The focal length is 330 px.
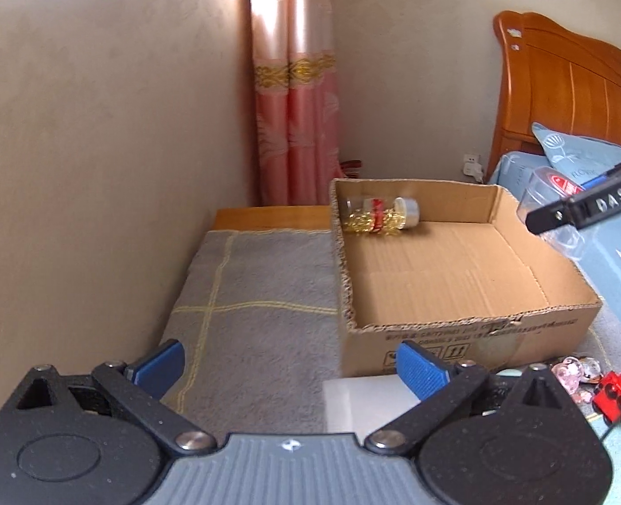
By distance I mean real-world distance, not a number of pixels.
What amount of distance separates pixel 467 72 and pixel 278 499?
1522 millimetres

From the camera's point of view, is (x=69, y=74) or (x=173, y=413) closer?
(x=173, y=413)

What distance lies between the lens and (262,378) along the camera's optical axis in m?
0.26

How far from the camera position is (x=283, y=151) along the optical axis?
0.71 m

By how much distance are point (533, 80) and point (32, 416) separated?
1536mm

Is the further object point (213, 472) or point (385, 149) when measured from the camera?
point (385, 149)

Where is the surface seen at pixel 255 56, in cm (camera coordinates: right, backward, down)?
(-10.9, -60.2, -41.3)

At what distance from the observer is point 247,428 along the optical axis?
0.742 ft

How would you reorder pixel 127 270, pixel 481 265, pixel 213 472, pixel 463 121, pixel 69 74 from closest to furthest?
pixel 213 472 < pixel 69 74 < pixel 127 270 < pixel 481 265 < pixel 463 121

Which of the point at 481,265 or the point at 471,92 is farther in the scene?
the point at 471,92

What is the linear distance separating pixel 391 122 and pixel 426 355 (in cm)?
136.6

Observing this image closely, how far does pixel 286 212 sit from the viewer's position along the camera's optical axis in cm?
48.8

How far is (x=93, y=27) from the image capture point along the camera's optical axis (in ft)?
0.56

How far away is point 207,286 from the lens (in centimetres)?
35.3

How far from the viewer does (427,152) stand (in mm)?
1374

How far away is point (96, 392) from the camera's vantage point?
7.5 cm

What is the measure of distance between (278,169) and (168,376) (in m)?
0.67

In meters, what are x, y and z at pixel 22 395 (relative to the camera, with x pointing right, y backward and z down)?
(-0.079, -0.058, 0.039)

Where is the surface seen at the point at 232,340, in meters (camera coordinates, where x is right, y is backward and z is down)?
(-0.073, -0.294, 0.082)

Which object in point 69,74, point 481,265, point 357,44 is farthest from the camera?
point 357,44

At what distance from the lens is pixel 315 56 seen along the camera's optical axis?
0.67 m

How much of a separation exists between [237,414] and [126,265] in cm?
16.1

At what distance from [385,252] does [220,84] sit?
39.4 centimetres
